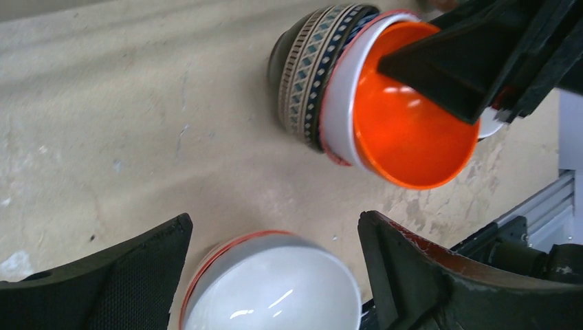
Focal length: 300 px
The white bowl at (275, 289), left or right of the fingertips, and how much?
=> 5 mm left
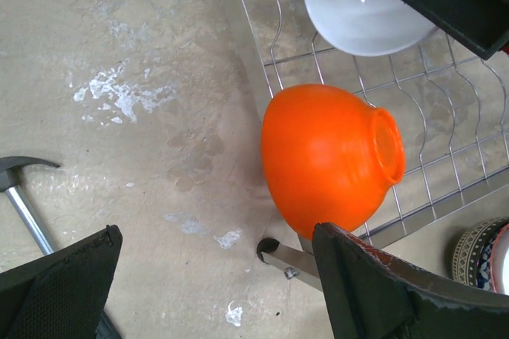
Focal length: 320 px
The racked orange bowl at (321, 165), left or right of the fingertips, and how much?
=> 54 mm right
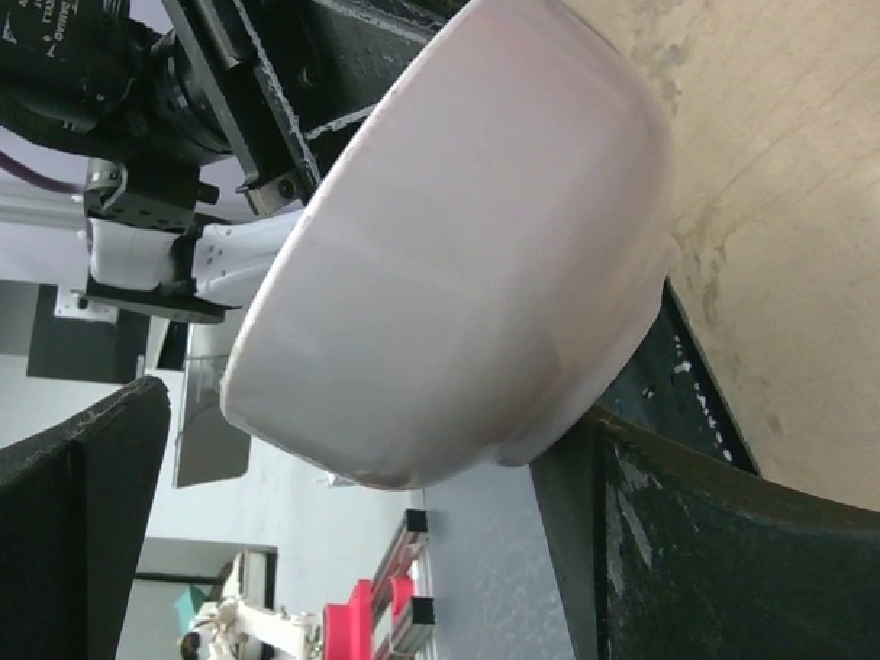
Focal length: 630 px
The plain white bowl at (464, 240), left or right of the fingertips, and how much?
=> 17 mm right
